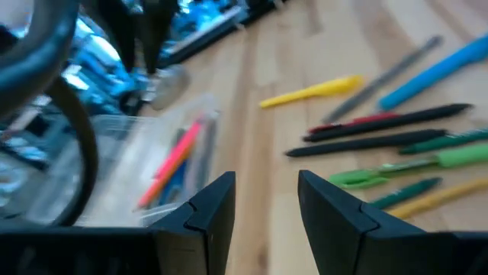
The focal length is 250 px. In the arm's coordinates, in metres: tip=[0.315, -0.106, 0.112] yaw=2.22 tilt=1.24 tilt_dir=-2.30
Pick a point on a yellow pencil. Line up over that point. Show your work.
Yellow pencil: at (341, 85)
Where the gripper would land: (341, 273)
Gap right in the picture: about 0.060 m
Gap up in the picture: about 0.193 m
Picture right, in the arm's axes = (cos(yaw), sin(yaw)) = (cos(2.22), sin(2.22)) = (-0.605, 0.797)
Picture up, in the arm's axes = (-sin(yaw), cos(yaw)) = (-0.797, -0.605)
Move = gap right * picture right + gap up * picture up = 0.060 * (-0.605, 0.797) + 0.193 * (-0.797, -0.605) = (-0.190, -0.069) m
Goal = tip + move = (0.315, -0.106) + (-0.190, -0.069) = (0.125, -0.175) m
Length of the move = sqrt((-0.190)^2 + (-0.069)^2) = 0.202 m
Lined up already (within 0.02 m)? 0.202 >= 0.02, so no
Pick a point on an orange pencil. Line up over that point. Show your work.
Orange pencil: at (181, 150)
Where the gripper would land: (341, 273)
Gap right in the picture: about -0.186 m
Gap up in the picture: about 0.209 m
Picture right, in the arm's axes = (cos(yaw), sin(yaw)) = (cos(2.22), sin(2.22)) = (-0.605, 0.797)
Picture up, in the arm's axes = (-sin(yaw), cos(yaw)) = (-0.797, -0.605)
Move = gap right * picture right + gap up * picture up = -0.186 * (-0.605, 0.797) + 0.209 * (-0.797, -0.605) = (-0.054, -0.275) m
Goal = tip + move = (0.315, -0.106) + (-0.054, -0.275) = (0.261, -0.381) m
Length of the move = sqrt((-0.054)^2 + (-0.275)^2) = 0.280 m
Lined up already (within 0.02 m)? 0.280 >= 0.02, so no
